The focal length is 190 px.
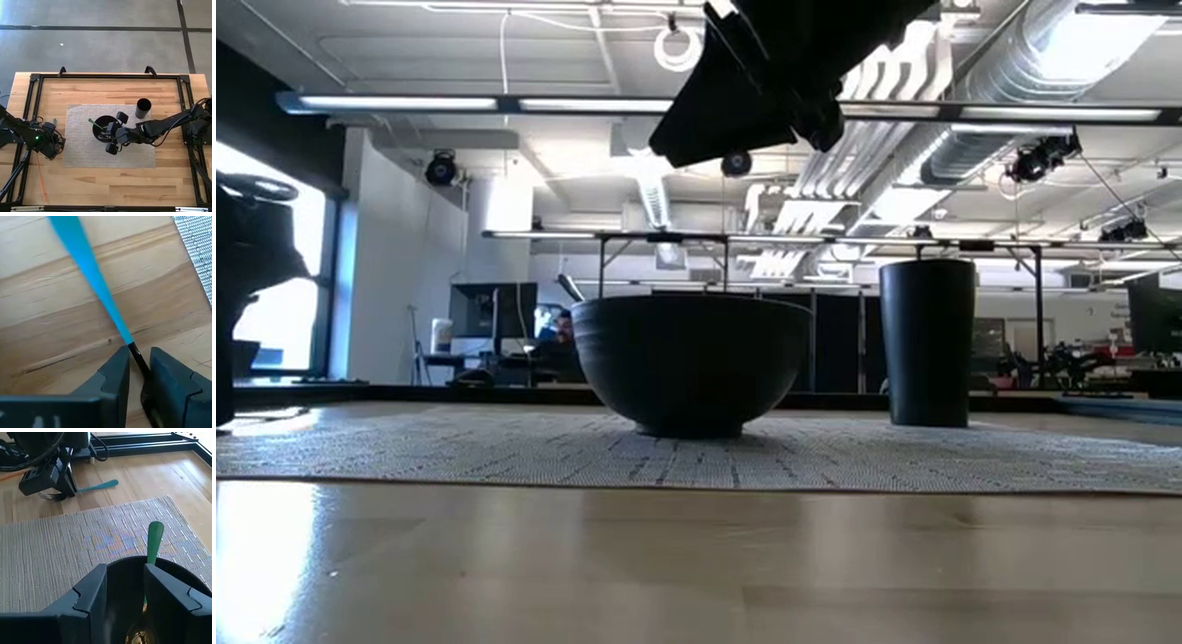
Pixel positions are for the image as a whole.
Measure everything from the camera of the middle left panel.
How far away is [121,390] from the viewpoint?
0.07m

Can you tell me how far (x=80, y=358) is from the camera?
116mm

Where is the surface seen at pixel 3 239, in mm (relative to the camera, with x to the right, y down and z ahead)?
(-64, -52, 126)

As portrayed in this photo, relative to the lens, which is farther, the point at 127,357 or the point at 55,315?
the point at 55,315

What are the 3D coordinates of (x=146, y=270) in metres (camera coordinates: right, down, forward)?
(0.026, -0.032, 0.117)

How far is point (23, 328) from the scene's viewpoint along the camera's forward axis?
0.394 ft

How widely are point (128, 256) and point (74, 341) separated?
2.45 inches

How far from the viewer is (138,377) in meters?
0.11

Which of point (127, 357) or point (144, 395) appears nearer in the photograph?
point (127, 357)

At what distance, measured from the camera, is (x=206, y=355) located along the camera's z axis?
0.11m

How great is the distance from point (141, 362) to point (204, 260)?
0.245ft

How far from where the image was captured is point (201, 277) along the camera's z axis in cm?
11.3

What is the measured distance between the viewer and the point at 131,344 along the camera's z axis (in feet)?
0.36

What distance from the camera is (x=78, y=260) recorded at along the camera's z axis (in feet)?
0.40

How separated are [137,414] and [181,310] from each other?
6.8cm

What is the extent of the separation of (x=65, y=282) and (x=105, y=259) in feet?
0.09

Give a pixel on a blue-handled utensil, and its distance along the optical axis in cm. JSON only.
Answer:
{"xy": [89, 278], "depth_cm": 11.9}
